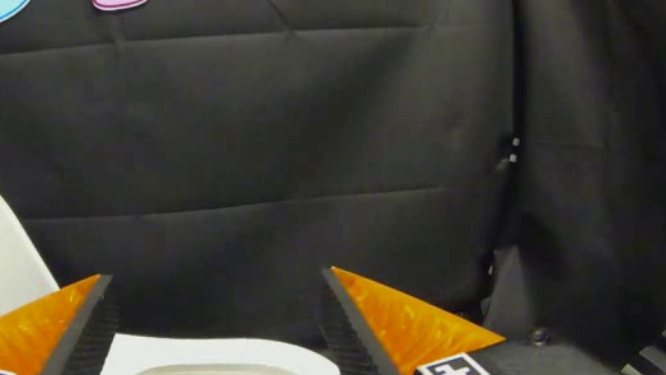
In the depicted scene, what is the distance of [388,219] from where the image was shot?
0.925 m

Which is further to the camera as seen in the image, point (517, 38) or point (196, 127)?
point (517, 38)

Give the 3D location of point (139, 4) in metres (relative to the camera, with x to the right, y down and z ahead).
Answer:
(-0.347, -0.384, 0.635)

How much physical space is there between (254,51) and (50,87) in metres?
0.407

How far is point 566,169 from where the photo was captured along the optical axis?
863mm

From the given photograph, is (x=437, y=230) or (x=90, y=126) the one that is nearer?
(x=90, y=126)

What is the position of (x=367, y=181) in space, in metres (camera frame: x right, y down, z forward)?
(0.074, -0.013, 0.880)

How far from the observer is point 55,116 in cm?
64.4

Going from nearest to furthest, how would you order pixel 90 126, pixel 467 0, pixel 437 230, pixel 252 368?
pixel 252 368 < pixel 90 126 < pixel 467 0 < pixel 437 230

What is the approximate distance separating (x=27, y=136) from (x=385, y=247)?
80.6cm

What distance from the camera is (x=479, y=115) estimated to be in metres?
0.917

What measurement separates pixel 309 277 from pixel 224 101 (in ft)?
1.559

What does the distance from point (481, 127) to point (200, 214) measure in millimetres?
656

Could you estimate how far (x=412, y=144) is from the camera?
88.6 centimetres

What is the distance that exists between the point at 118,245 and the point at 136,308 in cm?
18.2

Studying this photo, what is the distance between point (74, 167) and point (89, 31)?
1.007 ft

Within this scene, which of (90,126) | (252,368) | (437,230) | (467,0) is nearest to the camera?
(252,368)

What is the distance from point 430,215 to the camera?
95.9 centimetres

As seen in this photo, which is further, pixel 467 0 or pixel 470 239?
pixel 470 239

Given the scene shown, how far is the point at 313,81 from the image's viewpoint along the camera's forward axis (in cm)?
78.3

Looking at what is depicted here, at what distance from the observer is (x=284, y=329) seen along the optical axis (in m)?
0.944

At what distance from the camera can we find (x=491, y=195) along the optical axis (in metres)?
1.004

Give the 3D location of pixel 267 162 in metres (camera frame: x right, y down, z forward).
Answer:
(-0.126, -0.056, 0.801)
